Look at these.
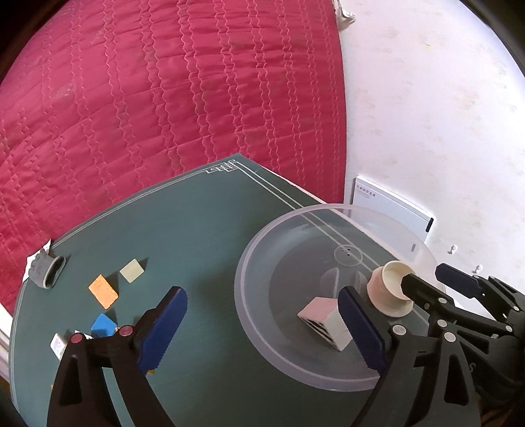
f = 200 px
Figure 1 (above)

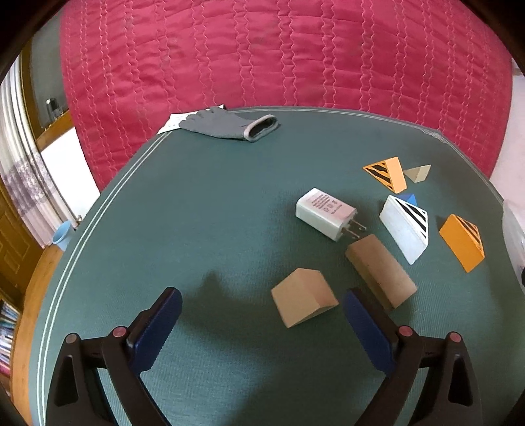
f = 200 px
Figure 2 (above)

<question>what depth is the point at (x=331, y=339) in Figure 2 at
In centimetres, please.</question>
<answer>Close to 11.0 cm.</answer>
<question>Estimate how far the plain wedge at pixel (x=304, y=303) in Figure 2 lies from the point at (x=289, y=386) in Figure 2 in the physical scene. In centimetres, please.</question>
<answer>approx 5.3 cm</answer>
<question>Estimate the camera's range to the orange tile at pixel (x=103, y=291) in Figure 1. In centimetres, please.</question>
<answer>20.4 cm, roughly.</answer>
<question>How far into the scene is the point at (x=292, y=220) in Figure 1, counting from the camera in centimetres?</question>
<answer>Maybe 25.7 cm.</answer>
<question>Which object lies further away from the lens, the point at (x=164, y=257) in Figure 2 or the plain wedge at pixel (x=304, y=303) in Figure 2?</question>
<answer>Looks like the point at (x=164, y=257) in Figure 2.</answer>
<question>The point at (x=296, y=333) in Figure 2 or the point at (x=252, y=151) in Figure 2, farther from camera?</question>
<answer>The farther one is the point at (x=252, y=151) in Figure 2.</answer>
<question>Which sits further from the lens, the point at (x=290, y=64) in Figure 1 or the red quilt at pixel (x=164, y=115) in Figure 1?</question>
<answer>Probably the point at (x=290, y=64) in Figure 1.</answer>
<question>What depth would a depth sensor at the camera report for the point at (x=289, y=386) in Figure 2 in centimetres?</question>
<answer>Around 9.3 cm.</answer>
